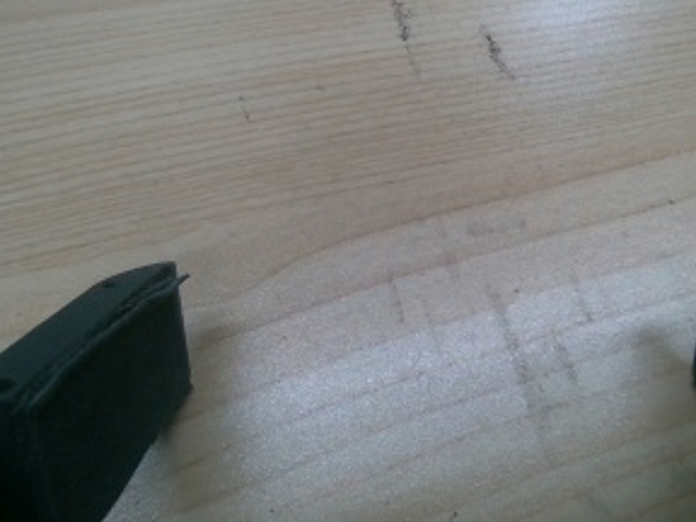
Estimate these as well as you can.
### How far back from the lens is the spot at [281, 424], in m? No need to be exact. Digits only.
0.10

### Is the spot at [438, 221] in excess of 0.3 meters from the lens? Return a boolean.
False

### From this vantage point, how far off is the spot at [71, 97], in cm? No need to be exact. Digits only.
13

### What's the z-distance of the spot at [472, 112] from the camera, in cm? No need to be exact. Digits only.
12

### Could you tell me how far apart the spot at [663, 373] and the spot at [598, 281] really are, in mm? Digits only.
21

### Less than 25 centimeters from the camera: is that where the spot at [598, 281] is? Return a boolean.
True

